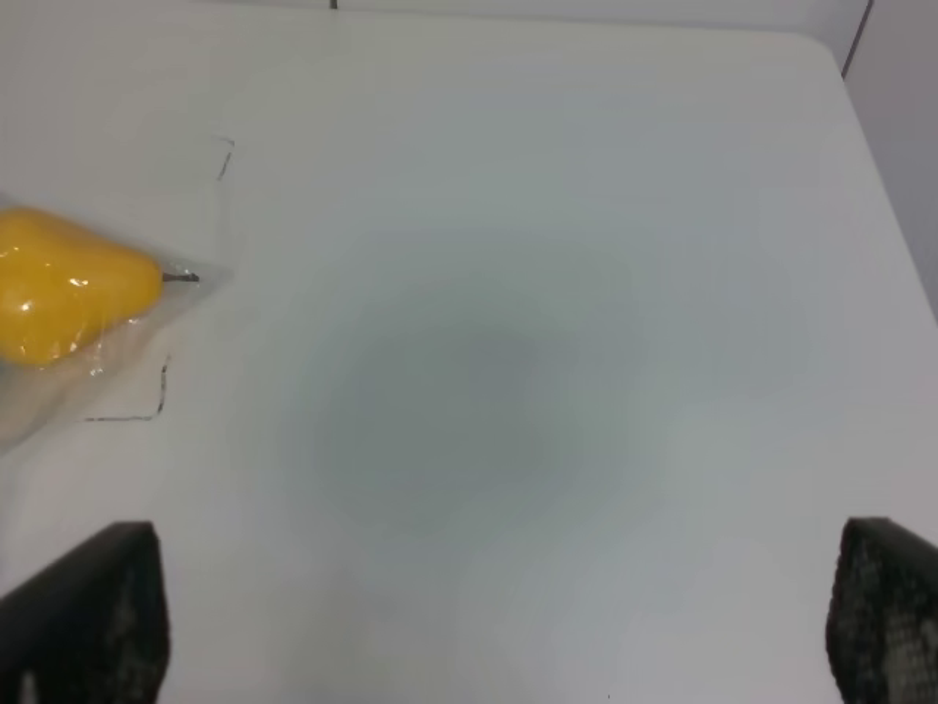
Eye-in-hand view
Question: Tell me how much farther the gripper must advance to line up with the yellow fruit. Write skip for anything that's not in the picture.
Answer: 286 mm.

